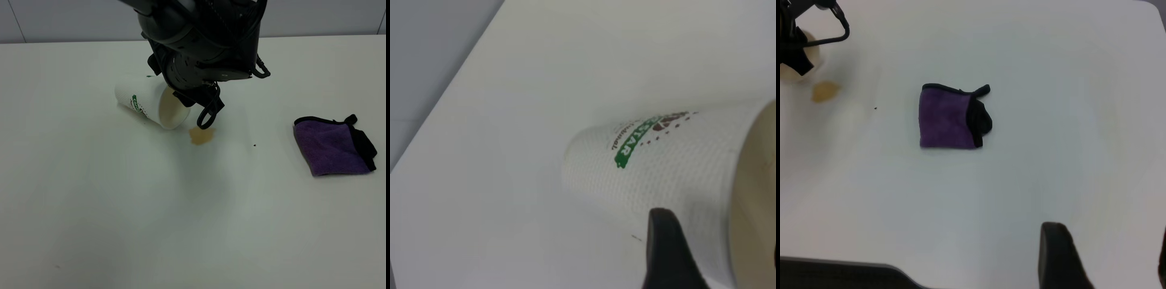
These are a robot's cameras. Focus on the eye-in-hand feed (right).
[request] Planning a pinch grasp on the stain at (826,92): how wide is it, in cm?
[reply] About 4.4 cm.
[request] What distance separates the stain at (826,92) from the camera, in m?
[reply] About 0.606 m.
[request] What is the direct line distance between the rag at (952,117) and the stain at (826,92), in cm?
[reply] About 21.5 cm.
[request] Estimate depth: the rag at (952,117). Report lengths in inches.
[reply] About 22.4 in.
